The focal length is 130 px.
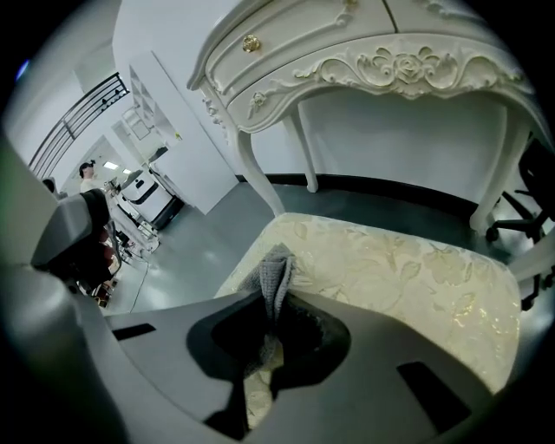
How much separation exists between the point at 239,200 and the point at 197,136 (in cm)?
82.3

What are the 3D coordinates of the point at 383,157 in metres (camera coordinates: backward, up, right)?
(-0.457, 0.299, 0.485)

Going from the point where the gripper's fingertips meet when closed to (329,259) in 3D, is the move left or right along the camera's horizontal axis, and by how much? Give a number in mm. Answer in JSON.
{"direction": "right", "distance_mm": 55}

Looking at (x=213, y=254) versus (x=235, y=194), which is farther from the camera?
(x=235, y=194)

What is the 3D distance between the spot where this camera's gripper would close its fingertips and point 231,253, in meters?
0.812

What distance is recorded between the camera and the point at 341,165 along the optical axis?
2.088 ft

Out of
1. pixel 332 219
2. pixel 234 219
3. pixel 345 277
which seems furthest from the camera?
pixel 234 219

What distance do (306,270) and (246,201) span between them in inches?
43.63

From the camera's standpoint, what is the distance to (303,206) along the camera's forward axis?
80.4 centimetres

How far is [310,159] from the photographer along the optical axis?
2.181 feet

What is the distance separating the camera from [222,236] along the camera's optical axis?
1.005 m

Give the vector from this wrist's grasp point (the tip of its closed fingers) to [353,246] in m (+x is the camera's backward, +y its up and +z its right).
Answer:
(-0.001, 0.032, 0.077)

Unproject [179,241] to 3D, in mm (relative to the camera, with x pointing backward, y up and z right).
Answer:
(-1309, -207, -1112)

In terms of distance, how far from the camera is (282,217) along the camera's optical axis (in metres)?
0.184

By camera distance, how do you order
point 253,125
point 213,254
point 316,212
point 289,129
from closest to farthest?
point 253,125, point 289,129, point 316,212, point 213,254

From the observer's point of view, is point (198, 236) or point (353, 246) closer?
point (353, 246)

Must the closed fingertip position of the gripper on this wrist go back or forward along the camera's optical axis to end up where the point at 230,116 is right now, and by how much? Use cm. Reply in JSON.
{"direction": "forward", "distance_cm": 19.3}

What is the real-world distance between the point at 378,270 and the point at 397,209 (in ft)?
2.206

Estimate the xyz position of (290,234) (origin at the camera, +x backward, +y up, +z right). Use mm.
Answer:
(-149, -13, 16)

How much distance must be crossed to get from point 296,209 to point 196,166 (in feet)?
3.703

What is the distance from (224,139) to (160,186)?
182.5 cm

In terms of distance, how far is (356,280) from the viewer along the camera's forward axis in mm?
89

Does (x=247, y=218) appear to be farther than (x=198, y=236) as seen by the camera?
No

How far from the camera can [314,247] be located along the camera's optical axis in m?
0.125

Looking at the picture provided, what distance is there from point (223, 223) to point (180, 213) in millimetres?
1387

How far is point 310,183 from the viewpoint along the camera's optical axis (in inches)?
30.36

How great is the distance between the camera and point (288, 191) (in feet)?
3.173
